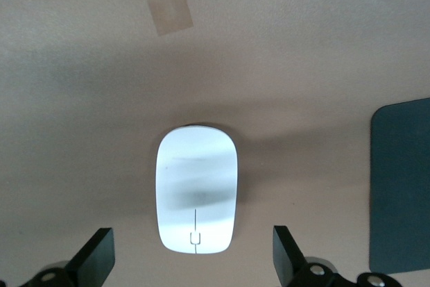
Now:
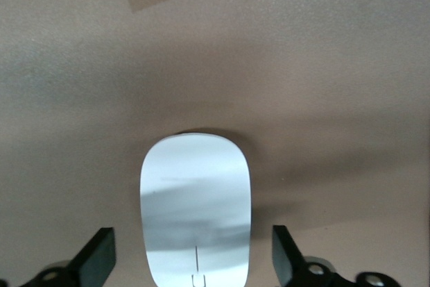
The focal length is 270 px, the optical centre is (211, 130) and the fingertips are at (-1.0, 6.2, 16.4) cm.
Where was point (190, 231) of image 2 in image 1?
[192, 196]
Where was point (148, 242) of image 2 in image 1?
[159, 205]
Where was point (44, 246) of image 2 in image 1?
[72, 209]
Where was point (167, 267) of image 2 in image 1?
[172, 226]
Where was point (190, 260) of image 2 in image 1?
[190, 220]
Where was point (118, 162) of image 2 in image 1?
[139, 145]
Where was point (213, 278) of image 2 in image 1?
[206, 235]
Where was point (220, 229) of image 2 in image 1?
[215, 196]
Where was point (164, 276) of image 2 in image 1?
[168, 233]
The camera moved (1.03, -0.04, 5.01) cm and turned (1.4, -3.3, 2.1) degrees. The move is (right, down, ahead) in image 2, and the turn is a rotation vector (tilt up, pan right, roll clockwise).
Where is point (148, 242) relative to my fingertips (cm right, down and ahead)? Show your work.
Same point in image 1: (159, 205)
Lens distortion: small
With the camera's turn undone = (159, 205) rotated by (-1.4, 3.3, -2.1) degrees = (178, 213)
Shift in x = 178 - 148 = 30 px
Pixels from centre = 178 - 211 = -33 px
Depth = (focal length * move right - pixels from centre * move ahead) / shift = (270 * 1.03 - (-33) * 5.01) / 30 = (278.1 - (-165.33)) / 30 = 443.43 / 30 = 14.8 cm
Right of the camera = (x - centre x) * depth / focal length = (148 - 211) * 14.8 / 270 = -3.5 cm
Down from the camera = (y - centre y) * depth / focal length = (242 - 130) * 14.8 / 270 = 6.1 cm
Offset = (right, down, depth) - fingertips = (-3.5, 6.1, 14.8) - (-1.0, 6.2, 16.4) = (-2.5, -0.1, -1.6) cm
Would the fingertips close on that exact spot? maybe
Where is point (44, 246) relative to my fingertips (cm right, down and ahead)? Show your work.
Same point in image 1: (72, 209)
Lens distortion: small
With the camera's turn undone = (72, 209) rotated by (-1.4, 3.3, -2.1) degrees = (93, 219)
Shift in x = 93 - 44 = 49 px
Pixels from centre = 93 - 211 = -118 px
Depth = (focal length * move right - pixels from centre * move ahead) / shift = (270 * 1.03 - (-118) * 5.01) / 49 = (278.1 - (-591.18)) / 49 = 869.28 / 49 = 17.7 cm
Right of the camera ≈ -11.1 cm
Down from the camera ≈ 7.7 cm
Offset = (right, down, depth) - fingertips = (-11.1, 7.7, 17.7) - (-1.0, 6.2, 16.4) = (-10.1, 1.5, 1.3) cm
Would the fingertips close on that exact spot? no
